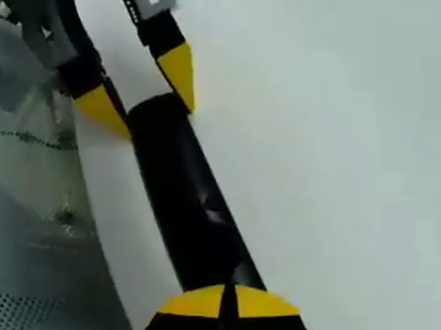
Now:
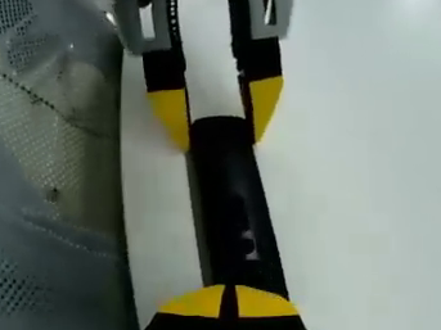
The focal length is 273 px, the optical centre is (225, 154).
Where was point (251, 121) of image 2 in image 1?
[177, 93]
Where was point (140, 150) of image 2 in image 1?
[97, 152]
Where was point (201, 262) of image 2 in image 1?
[167, 242]
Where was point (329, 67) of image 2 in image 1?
[265, 19]
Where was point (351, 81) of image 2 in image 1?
[291, 26]
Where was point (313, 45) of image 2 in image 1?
[245, 3]
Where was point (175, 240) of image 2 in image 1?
[140, 227]
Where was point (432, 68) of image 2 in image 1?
out of view
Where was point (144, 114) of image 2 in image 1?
[95, 119]
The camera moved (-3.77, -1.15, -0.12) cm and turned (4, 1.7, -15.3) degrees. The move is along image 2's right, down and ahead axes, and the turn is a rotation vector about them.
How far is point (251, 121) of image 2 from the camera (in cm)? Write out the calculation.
Same point in image 1: (177, 93)
Lens distortion: small
Corrected for the turn = (177, 93) rotated by (-4, -1.7, 15.3) degrees = (185, 101)
Shift in x = 185 - 251 = -66 px
Pixels from centre = 185 - 225 = -40 px
Depth = (focal length * move right - pixels from centre * move ahead) / shift = (273 * (-3.77) - (-40) * (-0.12)) / (-66) = (-1029.21 - 4.8) / (-66) = -1034.01 / (-66) = 15.7 cm
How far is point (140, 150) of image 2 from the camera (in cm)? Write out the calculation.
Same point in image 1: (97, 152)
Lens distortion: too large to triangulate
Estimated depth: about 17.8 cm
